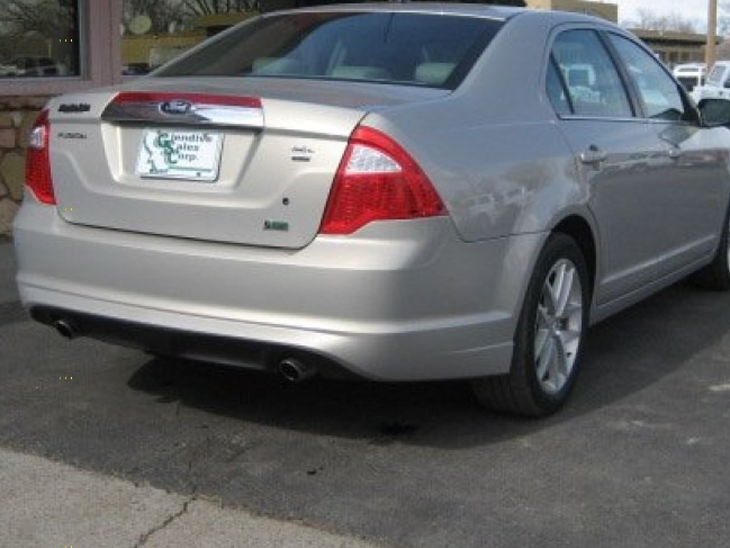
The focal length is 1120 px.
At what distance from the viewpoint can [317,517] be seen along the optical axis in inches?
146

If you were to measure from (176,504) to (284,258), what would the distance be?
91cm

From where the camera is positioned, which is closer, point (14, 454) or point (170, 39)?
point (14, 454)

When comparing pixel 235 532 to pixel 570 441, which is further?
pixel 570 441

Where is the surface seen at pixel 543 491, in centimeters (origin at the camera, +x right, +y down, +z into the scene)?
(63, 76, 392)

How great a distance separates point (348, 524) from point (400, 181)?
45.4 inches

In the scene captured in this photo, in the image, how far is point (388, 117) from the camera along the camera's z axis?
3.87m

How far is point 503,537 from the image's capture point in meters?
3.57

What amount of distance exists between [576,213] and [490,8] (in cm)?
110

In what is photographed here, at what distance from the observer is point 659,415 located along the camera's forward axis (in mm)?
4746

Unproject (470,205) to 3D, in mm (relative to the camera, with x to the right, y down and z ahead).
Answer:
(382, -248, 4030)

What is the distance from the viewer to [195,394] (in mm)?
4939

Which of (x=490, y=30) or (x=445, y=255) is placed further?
(x=490, y=30)

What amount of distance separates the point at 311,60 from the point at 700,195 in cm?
270

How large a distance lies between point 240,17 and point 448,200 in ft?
27.7

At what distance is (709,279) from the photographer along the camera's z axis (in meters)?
7.20

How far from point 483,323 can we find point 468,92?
35.8 inches

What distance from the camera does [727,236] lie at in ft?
23.2

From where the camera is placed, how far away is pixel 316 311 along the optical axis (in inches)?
152

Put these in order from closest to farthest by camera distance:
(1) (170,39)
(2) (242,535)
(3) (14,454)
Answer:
(2) (242,535)
(3) (14,454)
(1) (170,39)

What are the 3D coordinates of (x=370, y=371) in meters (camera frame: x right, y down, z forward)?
(0.02, 0.34, 3.92)

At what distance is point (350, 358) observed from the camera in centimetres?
386

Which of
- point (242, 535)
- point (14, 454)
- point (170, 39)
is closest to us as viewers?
point (242, 535)
